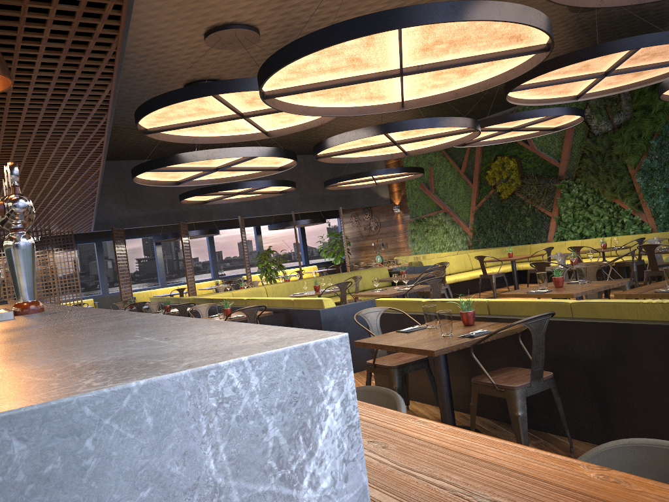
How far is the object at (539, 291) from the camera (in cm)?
579.7
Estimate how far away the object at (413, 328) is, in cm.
449.7
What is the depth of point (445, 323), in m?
3.915
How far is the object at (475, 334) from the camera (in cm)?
391.8
